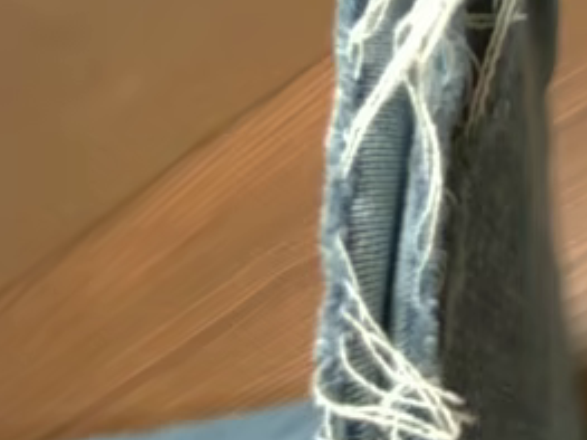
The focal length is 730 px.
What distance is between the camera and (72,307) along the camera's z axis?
0.683 metres

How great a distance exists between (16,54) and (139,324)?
23.9 cm

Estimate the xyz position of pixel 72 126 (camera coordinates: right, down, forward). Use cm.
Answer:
(-16.8, -7.2, 58.2)

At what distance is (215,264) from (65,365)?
17.7 centimetres

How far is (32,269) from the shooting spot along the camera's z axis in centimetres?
71.6

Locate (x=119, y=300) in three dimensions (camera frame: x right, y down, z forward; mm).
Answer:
(-151, 71, 653)

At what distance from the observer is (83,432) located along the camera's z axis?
0.628 m

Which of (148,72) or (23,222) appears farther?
(23,222)

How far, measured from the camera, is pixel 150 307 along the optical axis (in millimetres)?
630

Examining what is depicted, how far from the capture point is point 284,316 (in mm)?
552

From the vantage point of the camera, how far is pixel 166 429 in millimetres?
580

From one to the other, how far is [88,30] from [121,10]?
27mm

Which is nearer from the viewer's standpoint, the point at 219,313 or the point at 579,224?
the point at 579,224

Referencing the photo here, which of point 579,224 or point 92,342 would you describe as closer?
point 579,224

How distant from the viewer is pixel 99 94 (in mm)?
564

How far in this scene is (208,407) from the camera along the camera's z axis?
1.850ft

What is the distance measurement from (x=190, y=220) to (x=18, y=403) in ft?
0.780

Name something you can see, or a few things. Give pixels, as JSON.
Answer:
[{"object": "frayed ankle hems", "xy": [431, 273]}]
